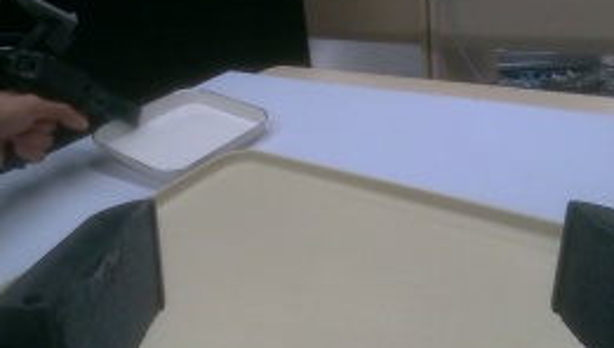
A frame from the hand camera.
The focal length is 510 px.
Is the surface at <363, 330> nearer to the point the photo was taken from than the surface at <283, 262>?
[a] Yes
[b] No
[a] Yes
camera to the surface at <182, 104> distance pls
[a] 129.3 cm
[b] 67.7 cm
[b] 67.7 cm
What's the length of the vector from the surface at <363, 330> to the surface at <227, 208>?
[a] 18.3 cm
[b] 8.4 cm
[a] 18.3 cm
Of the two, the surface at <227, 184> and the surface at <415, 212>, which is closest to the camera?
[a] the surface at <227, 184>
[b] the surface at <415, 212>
[b] the surface at <415, 212>
